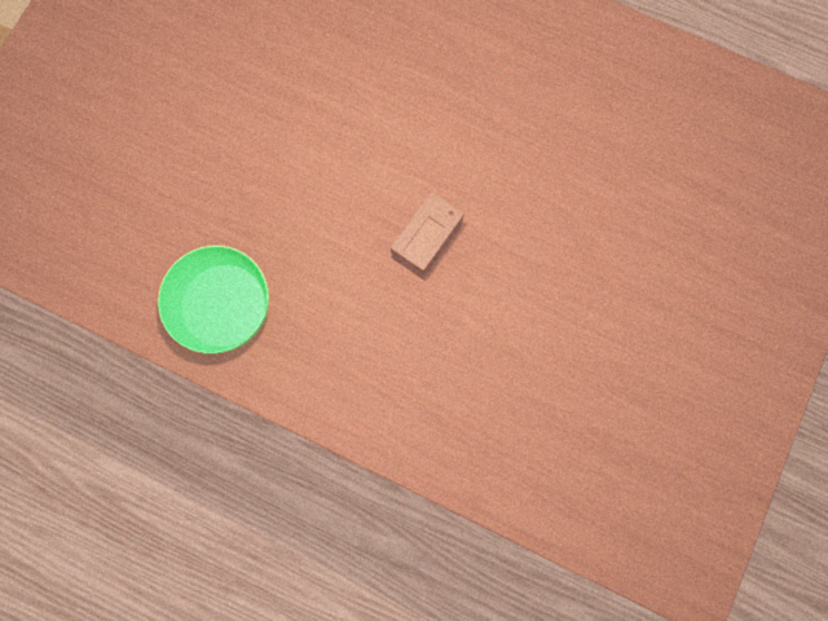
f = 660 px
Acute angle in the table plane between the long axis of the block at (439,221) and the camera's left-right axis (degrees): 55
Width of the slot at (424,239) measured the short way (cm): 3
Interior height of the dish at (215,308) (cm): 5
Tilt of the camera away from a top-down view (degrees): 10
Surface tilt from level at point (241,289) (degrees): 0
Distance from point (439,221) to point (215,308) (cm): 32
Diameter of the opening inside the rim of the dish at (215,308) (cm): 14
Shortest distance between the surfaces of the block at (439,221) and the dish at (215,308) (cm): 17
